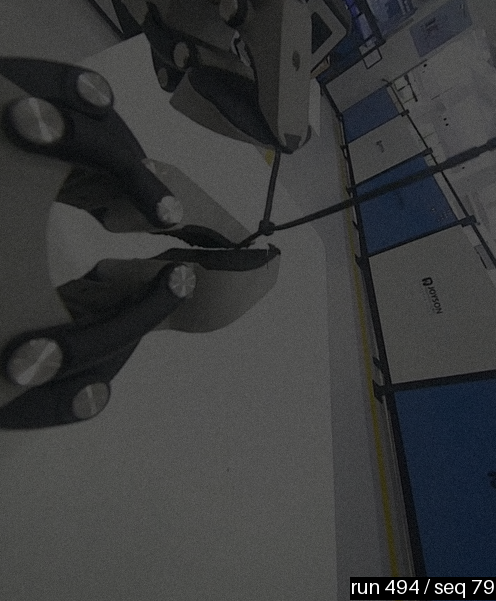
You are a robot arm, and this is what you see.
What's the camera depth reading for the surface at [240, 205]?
0.5m

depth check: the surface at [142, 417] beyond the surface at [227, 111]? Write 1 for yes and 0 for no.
1

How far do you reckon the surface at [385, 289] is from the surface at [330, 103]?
3.8m

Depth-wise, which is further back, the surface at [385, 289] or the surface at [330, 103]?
the surface at [330, 103]

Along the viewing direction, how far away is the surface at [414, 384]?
2.4m

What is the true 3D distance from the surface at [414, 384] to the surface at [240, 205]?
2.3m

